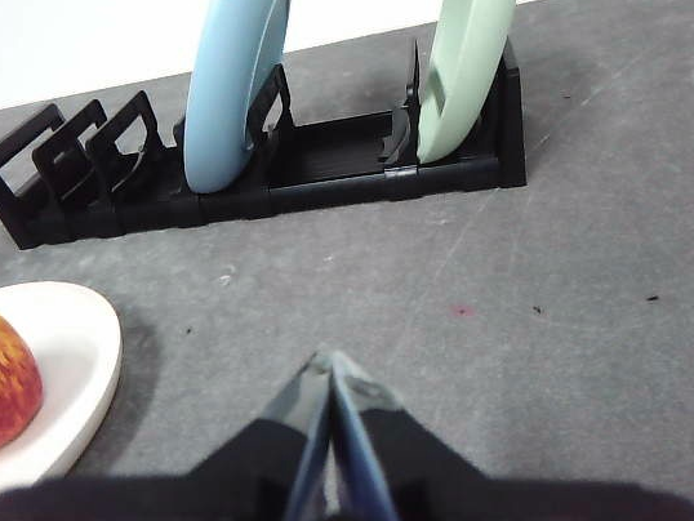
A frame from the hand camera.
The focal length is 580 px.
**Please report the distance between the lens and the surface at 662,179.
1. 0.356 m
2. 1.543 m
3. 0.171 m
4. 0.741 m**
1

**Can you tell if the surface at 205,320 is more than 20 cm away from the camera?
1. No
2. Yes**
2

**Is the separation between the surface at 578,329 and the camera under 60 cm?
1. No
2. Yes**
2

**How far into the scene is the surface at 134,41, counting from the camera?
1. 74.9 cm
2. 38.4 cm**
1

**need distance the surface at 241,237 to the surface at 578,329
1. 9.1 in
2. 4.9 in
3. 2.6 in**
1

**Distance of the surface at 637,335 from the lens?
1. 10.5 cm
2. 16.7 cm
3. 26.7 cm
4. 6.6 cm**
3

